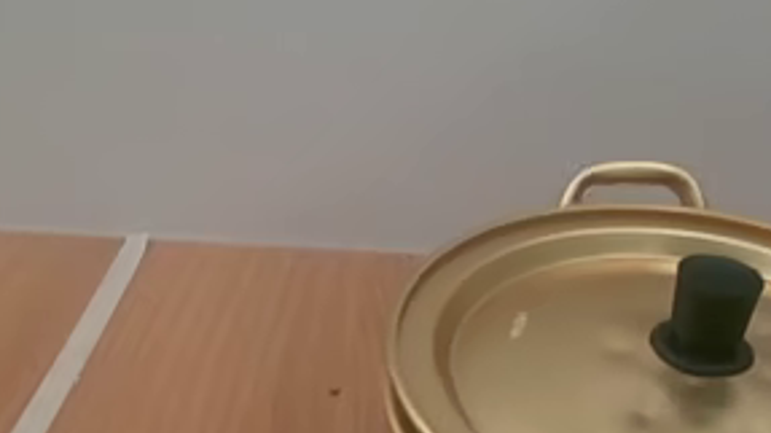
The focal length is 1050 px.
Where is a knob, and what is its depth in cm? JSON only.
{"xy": [702, 340], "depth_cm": 27.4}
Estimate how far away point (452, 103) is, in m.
0.457
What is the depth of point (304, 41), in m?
0.445
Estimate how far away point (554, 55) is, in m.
0.444
